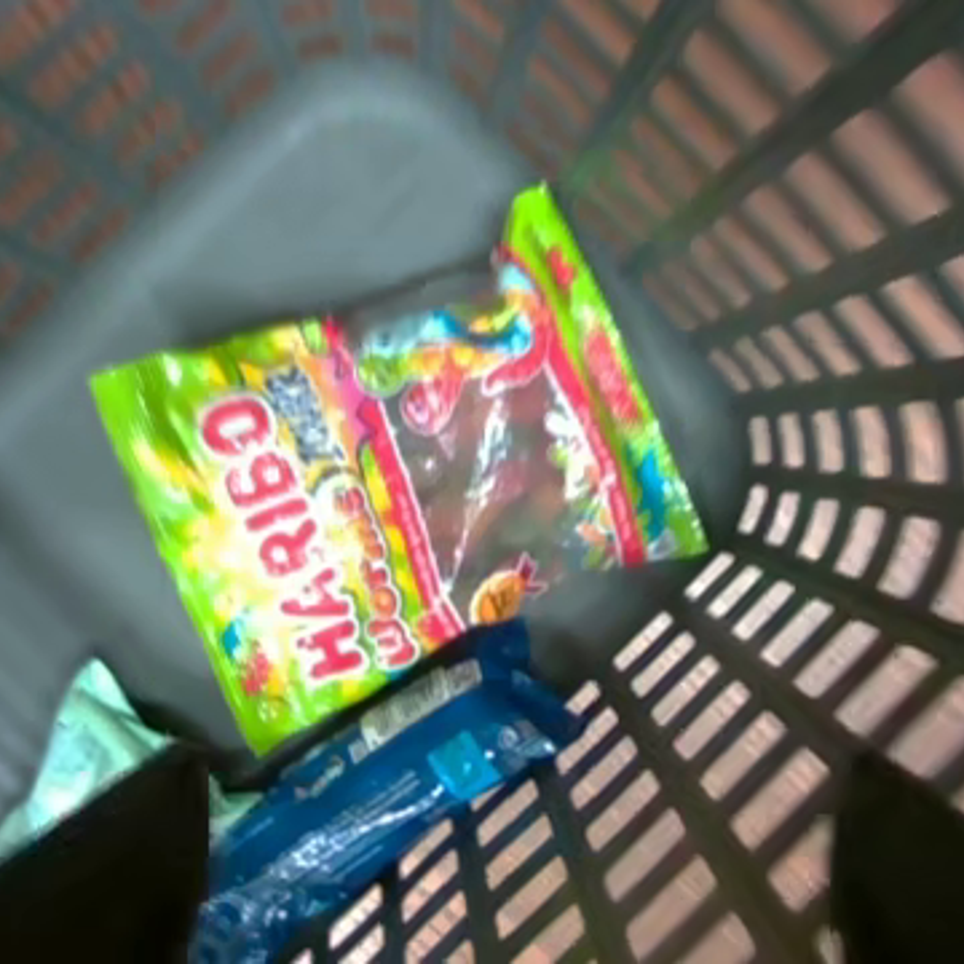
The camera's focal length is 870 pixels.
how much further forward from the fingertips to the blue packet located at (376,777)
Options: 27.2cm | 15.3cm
15.3cm
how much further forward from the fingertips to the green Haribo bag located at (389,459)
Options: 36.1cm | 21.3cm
21.3cm
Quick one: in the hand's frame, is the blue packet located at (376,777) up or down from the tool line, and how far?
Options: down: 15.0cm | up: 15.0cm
down: 15.0cm
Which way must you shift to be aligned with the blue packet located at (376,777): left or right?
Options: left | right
left
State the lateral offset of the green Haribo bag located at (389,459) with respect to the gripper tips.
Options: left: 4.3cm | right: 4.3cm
left: 4.3cm
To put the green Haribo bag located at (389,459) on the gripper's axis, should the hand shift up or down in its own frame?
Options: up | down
down
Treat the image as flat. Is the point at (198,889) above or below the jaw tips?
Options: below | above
below
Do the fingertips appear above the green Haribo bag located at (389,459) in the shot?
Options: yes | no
no
